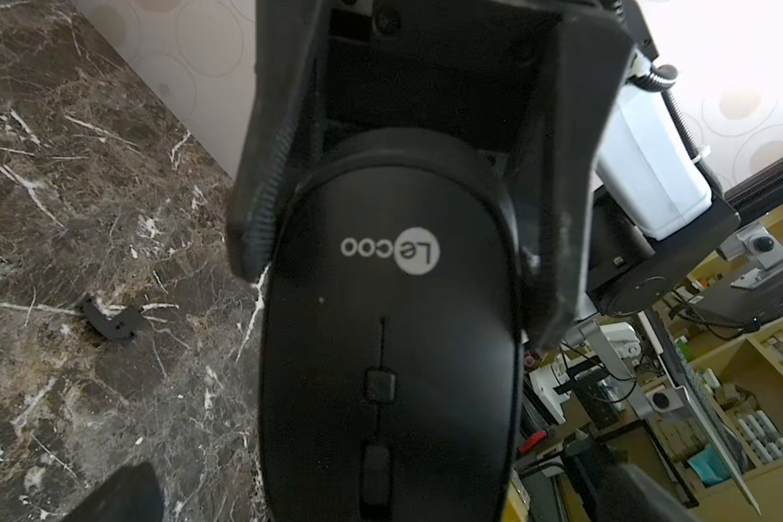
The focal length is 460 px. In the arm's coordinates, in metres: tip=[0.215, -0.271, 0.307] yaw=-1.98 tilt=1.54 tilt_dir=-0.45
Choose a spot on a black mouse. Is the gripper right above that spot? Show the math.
Black mouse: at (388, 386)
Going straight down, the gripper lands at: (377, 487)
Offset right in the image ≈ -0.013 m, ignoring height (the point only appears right of the landing spot because of the viewpoint)
Offset up in the image ≈ 0.009 m
Image right, in the arm's axes = (cos(yaw), sin(yaw)) = (cos(-1.98), sin(-1.98)) = (-0.398, -0.917)
Image up, in the arm's axes = (-sin(yaw), cos(yaw)) = (0.917, -0.398)
Move = offset right * image right + offset up * image up = -0.013 * (-0.398, -0.917) + 0.009 * (0.917, -0.398) = (0.013, 0.008) m
Target = tip + move = (0.215, -0.271) + (0.013, 0.008) = (0.228, -0.263) m
Distance to move = sqrt(0.013^2 + 0.008^2) = 0.015 m
Lined up (within 0.02 m)? 0.015 < 0.02, so yes
